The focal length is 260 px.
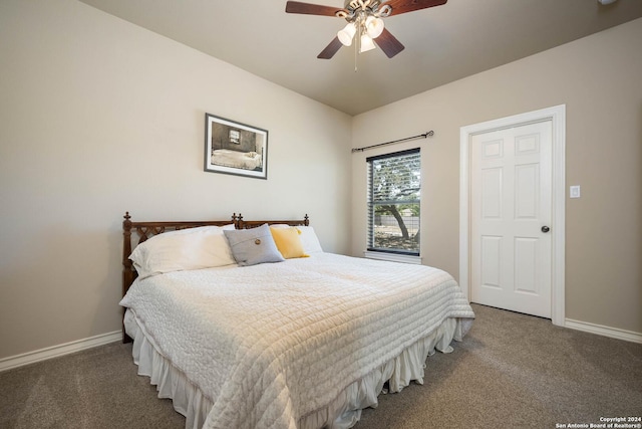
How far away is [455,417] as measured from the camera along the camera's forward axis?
1361mm

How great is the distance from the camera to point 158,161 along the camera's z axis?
241 centimetres

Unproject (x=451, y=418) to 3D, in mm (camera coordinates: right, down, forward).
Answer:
(673, 1047, 1355)

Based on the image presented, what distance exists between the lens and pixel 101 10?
2.13m

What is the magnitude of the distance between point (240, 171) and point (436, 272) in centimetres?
222

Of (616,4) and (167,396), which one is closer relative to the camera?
(167,396)

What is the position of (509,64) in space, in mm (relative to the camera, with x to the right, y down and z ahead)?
(2021, -1606, 2834)

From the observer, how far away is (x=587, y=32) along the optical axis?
237 centimetres

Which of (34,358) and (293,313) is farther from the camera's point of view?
(34,358)

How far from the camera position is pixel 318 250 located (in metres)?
3.05

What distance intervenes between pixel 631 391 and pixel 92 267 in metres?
3.75

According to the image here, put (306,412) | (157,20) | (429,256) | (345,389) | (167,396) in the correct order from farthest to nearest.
(429,256)
(157,20)
(167,396)
(345,389)
(306,412)

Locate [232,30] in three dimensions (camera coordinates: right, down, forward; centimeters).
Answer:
(-80, -165, 236)

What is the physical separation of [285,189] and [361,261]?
1488 mm

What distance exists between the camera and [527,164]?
279 centimetres

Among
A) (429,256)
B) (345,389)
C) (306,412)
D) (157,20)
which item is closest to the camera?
(306,412)

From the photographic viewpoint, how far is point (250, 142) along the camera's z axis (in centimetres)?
303

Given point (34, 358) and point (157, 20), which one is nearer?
point (34, 358)

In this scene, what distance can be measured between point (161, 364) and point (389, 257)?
117 inches

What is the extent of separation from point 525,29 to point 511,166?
4.16 ft

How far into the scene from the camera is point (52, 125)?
6.38ft

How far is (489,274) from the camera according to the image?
119 inches

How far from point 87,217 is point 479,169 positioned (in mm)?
3882
